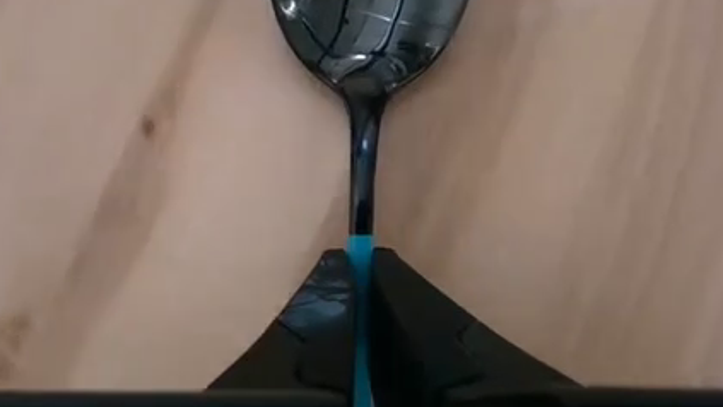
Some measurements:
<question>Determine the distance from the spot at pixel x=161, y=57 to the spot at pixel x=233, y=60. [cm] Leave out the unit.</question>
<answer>1.6</answer>
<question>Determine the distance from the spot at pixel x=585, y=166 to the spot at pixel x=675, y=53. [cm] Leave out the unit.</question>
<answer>3.1</answer>
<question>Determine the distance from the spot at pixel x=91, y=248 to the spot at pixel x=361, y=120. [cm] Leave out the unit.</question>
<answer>6.1</answer>
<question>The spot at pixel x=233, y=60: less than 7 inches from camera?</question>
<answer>Yes.</answer>
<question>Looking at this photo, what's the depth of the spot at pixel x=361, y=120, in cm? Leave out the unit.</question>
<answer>10.7</answer>
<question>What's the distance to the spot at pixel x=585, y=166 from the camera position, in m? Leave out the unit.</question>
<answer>0.116</answer>
